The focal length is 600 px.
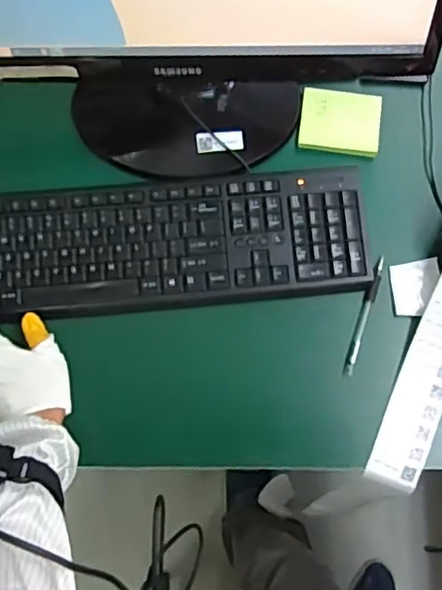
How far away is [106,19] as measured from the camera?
522 millimetres

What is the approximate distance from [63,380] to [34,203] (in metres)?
0.18

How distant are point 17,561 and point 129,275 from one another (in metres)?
0.27

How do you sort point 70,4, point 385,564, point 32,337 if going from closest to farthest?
point 70,4
point 32,337
point 385,564

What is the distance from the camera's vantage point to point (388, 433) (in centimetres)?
58.1

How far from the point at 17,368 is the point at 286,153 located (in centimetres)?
34.2

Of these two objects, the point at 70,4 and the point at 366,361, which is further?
the point at 366,361

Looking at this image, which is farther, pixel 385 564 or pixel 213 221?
pixel 385 564

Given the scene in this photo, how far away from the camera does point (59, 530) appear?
1.504 ft

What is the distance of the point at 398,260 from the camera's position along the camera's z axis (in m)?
0.61

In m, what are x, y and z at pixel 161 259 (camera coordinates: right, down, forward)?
(-0.058, -0.036, 0.605)

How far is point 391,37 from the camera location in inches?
20.40

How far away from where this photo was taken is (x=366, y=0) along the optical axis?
496 millimetres

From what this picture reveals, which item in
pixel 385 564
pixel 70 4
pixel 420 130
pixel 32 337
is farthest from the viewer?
pixel 385 564

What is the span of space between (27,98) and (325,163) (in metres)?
0.33

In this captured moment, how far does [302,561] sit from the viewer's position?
804 millimetres

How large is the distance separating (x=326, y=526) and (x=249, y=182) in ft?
2.55

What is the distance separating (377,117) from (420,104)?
0.06 m

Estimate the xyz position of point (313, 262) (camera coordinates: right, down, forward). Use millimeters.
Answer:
(94, -33, 600)

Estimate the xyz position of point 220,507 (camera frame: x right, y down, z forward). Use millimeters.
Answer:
(1, 399, 1156)

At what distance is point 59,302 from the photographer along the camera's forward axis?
0.60 meters

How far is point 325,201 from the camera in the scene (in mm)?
608

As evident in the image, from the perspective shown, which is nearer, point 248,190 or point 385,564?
point 248,190
